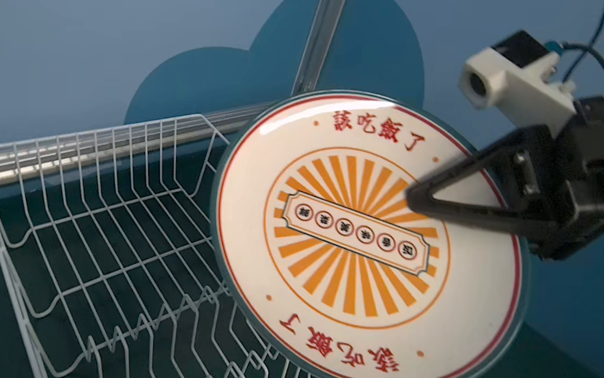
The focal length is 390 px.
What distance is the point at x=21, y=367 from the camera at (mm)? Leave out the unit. 336
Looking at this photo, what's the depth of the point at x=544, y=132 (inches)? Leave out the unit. 11.0
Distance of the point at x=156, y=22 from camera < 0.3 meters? no
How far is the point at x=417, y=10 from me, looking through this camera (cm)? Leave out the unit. 71.0
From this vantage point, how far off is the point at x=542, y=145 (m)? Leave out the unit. 0.274
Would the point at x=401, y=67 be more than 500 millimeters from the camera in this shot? yes
